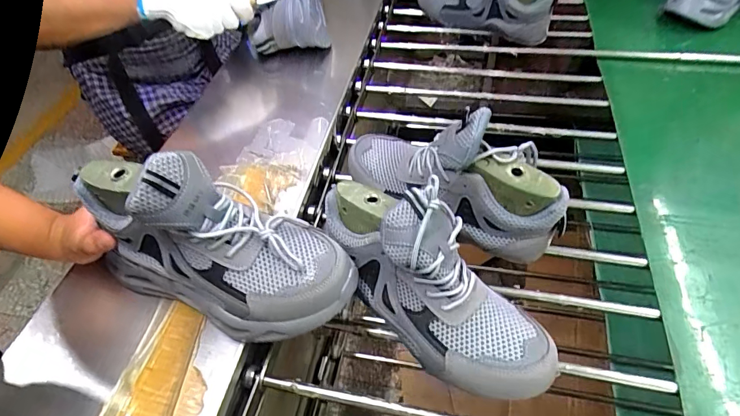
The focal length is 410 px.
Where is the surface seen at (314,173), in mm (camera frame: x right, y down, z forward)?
(-75, -47, 549)

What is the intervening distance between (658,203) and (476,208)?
0.868 ft

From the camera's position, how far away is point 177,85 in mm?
888

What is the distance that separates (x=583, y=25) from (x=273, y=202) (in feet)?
2.625

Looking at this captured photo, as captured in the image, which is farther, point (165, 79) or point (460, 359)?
point (165, 79)

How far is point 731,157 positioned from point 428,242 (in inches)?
20.22

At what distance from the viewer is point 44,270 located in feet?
4.589

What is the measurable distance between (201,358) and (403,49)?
26.29 inches

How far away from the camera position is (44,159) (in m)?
1.829

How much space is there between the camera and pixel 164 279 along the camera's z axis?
400 mm

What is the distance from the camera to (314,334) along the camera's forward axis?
0.722m

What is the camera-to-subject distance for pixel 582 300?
1.432 ft

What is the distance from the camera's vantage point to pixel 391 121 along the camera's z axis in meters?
0.664

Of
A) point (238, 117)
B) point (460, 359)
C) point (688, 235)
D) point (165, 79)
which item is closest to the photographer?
point (460, 359)

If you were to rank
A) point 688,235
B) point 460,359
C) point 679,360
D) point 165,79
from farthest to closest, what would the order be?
point 165,79 → point 688,235 → point 679,360 → point 460,359

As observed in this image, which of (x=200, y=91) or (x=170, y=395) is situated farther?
(x=200, y=91)

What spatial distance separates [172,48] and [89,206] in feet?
1.960

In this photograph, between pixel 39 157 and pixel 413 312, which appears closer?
pixel 413 312

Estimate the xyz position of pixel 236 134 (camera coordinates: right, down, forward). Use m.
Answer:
(-0.262, -0.145, 0.803)

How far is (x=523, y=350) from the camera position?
0.350m

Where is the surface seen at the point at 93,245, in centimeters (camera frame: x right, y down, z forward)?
(-26.5, 3.6, 39.1)

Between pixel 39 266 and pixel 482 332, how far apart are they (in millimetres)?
1623

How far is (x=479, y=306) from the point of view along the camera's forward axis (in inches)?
14.69
